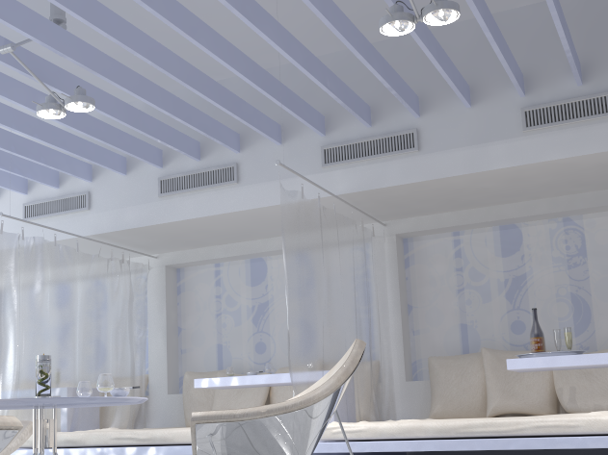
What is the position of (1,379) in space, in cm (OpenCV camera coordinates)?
(-214, 108, 588)

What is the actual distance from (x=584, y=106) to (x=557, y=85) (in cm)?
23

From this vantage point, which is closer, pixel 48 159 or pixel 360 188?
pixel 360 188

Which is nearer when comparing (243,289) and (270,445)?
(270,445)

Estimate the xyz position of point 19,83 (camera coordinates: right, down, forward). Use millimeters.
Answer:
(-1797, -915, 5339)

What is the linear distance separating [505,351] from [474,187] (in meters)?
1.26

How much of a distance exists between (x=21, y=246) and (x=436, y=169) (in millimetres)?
3044

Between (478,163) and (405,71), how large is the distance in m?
0.87

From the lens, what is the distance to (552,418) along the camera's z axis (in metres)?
4.34

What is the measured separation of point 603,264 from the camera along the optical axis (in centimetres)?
648

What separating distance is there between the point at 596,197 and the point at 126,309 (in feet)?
12.6

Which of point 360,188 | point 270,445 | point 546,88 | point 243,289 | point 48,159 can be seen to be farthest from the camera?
point 243,289

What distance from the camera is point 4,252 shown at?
6020 millimetres

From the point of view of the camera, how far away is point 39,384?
131 inches

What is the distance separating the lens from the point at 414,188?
606 cm

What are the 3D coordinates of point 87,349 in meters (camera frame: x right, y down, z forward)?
(-1.75, 0.99, 6.77)

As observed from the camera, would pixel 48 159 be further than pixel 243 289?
No

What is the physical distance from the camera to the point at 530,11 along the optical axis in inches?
229

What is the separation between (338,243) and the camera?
592 centimetres

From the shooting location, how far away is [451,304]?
6878 millimetres

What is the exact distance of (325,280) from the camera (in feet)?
18.6

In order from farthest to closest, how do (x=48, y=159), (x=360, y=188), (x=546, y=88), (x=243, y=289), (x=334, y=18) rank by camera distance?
1. (x=243, y=289)
2. (x=48, y=159)
3. (x=360, y=188)
4. (x=546, y=88)
5. (x=334, y=18)

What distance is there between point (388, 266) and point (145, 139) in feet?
7.30
